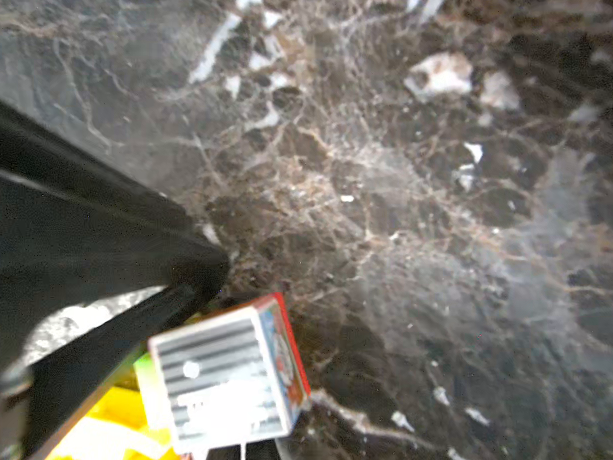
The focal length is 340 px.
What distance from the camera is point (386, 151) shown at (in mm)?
109

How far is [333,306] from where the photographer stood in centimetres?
10.8

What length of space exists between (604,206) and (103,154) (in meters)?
0.155

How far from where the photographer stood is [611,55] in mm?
105

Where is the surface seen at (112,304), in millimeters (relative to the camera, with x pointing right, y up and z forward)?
(-74, -27, 117)

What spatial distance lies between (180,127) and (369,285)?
0.268ft

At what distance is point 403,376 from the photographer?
0.346 feet

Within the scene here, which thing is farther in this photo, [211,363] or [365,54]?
[365,54]

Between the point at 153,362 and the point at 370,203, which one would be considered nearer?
the point at 153,362

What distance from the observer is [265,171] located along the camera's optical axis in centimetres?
11.3

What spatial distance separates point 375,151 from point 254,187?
3.9 centimetres

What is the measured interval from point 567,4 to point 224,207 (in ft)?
0.350

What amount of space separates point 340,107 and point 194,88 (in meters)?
0.052

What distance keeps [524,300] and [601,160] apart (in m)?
0.038

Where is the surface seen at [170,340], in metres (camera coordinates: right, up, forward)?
(-0.031, -0.024, 0.073)

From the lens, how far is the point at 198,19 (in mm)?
118

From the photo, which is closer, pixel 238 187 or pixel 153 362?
pixel 153 362

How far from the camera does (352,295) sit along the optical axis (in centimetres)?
10.8

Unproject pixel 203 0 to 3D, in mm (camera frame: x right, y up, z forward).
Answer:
(-38, 77, 118)

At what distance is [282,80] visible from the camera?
0.114 m

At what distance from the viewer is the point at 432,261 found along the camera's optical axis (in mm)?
106
